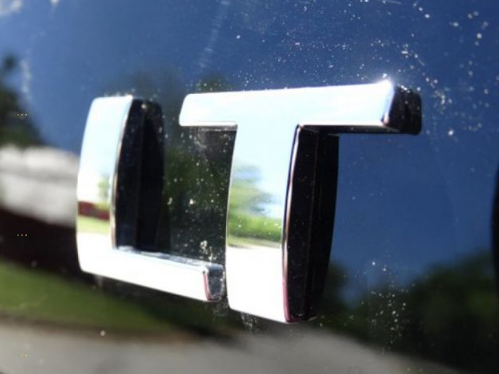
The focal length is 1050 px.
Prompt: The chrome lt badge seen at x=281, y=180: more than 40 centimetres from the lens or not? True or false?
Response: false

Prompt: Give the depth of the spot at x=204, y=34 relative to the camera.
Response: 24.2 centimetres

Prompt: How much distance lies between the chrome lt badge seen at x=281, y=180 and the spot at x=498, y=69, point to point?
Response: 4.8 centimetres

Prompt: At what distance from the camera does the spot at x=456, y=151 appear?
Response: 20.8 centimetres

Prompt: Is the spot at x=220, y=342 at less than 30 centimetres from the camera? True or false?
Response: true

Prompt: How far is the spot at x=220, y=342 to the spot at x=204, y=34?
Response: 7.0 centimetres

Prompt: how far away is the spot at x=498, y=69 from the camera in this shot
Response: 20.5 centimetres

